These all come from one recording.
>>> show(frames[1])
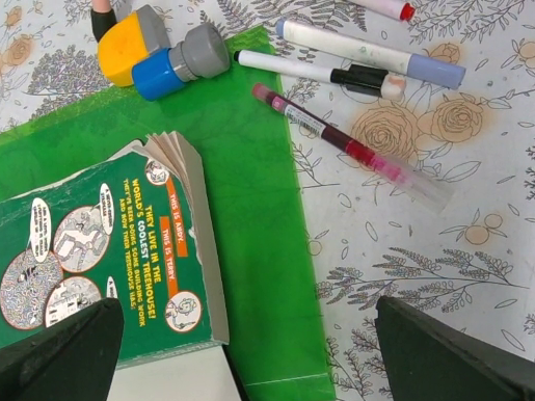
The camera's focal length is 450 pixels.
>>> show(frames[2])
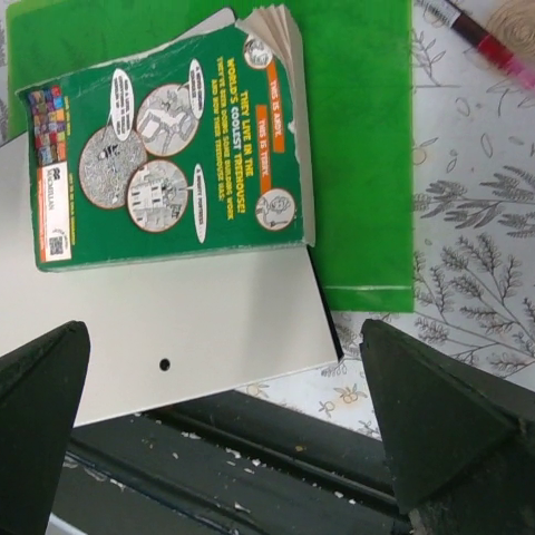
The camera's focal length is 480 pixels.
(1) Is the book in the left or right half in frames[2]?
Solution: left
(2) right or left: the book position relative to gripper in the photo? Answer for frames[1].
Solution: left
